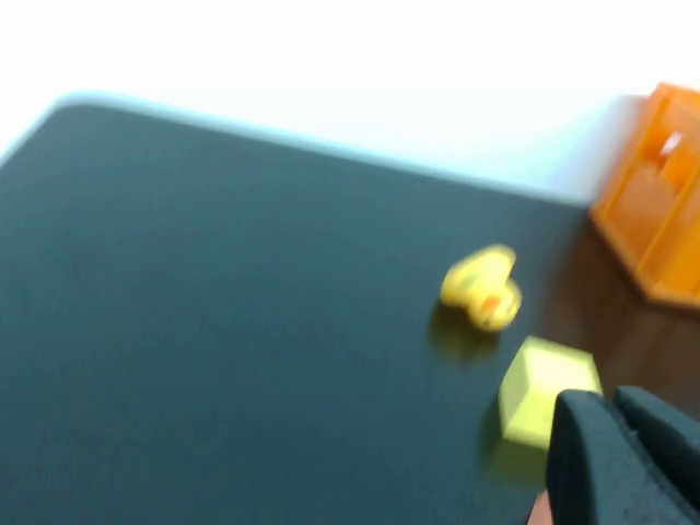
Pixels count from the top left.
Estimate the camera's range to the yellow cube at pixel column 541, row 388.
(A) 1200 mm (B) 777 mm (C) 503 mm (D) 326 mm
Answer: D
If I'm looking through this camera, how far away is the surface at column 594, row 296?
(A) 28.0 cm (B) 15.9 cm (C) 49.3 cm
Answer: C
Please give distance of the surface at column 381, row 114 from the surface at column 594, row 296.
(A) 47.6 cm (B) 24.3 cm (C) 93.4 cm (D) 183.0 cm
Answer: B
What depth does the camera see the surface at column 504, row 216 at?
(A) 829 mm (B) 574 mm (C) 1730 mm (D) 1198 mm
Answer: B
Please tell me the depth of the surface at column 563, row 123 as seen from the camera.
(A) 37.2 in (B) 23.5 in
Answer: B
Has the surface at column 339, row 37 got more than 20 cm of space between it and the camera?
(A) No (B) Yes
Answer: B
